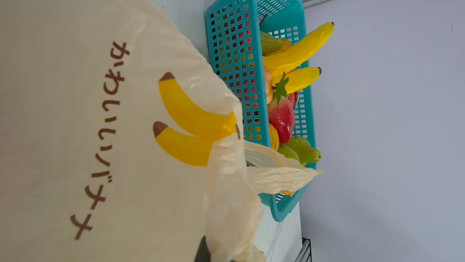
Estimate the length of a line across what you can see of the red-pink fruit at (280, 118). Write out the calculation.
Physical size ≈ 6.7 cm
Opposite edges: (278, 102), (285, 142)
Size in pixels = √((285 − 278)² + (142 − 102)²) = 41 px
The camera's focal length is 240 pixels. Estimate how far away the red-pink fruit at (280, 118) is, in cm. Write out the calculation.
Distance from the camera = focal length × physical size / size in pixels = 240 × 6.7 / 41 = 39.2 cm
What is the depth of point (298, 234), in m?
0.719
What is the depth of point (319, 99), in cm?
75.5
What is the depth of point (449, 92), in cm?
58.2
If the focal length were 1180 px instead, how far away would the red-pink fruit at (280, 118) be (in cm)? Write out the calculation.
Distance from the camera = focal length × physical size / size in pixels = 1180 × 6.7 / 41 = 192.8 cm
